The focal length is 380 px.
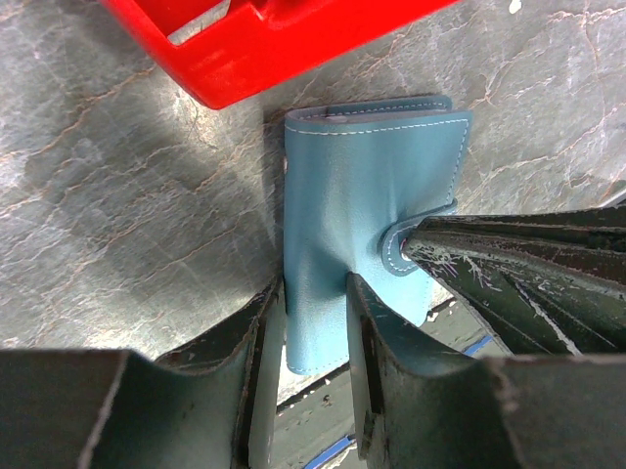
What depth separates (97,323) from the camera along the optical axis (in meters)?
0.119

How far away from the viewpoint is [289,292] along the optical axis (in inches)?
5.70

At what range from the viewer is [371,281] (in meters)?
0.156

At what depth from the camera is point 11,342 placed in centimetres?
10.8

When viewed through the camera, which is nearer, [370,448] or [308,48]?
[308,48]

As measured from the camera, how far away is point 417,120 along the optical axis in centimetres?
12.8

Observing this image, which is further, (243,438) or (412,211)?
(412,211)

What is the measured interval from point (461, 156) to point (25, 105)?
0.452 feet

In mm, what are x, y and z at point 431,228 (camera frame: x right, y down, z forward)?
(41, -3, 138)

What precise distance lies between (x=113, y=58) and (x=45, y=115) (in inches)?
0.83

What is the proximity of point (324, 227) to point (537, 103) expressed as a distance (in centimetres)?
14.2

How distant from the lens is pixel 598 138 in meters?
0.246

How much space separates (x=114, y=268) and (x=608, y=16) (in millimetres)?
256

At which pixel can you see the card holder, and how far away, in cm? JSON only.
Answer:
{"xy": [362, 194], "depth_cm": 13.1}

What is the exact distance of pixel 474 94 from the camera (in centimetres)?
16.6

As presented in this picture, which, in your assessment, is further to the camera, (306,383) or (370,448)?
(306,383)

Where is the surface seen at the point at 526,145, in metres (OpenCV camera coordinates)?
(0.112, -0.049, 0.205)

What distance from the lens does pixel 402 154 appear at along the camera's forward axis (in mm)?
131
